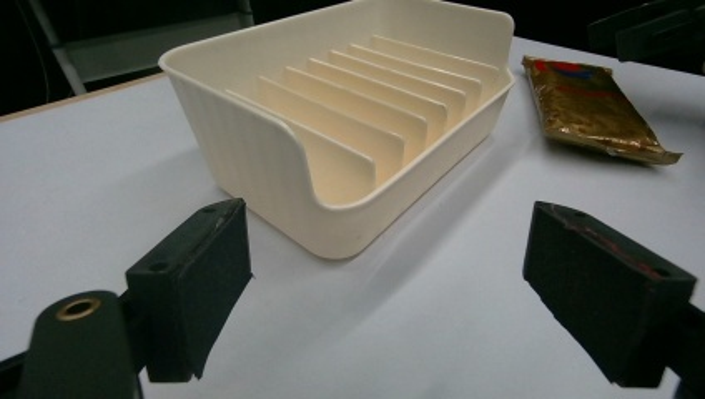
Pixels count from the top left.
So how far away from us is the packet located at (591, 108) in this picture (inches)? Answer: 12.3
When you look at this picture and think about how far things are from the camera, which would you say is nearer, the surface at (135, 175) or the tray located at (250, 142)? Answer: tray located at (250, 142)
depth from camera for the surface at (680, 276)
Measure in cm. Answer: 6.2
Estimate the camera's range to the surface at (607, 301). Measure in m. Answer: 0.071
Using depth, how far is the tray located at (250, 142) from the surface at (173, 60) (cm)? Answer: 8.3
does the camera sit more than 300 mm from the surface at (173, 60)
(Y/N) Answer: N
